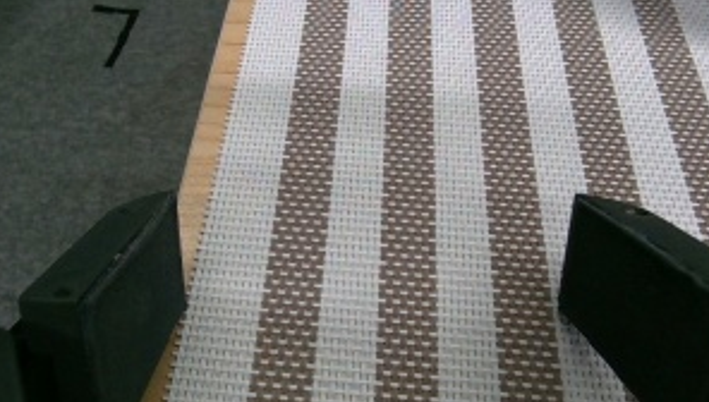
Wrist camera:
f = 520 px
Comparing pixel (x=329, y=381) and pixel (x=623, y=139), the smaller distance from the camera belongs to pixel (x=329, y=381).
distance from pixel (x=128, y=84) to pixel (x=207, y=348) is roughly 0.97 meters
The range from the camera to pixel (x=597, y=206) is 0.08 meters.
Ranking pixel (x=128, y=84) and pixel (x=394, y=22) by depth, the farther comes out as pixel (x=128, y=84).
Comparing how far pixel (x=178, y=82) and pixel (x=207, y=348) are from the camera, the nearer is pixel (x=207, y=348).
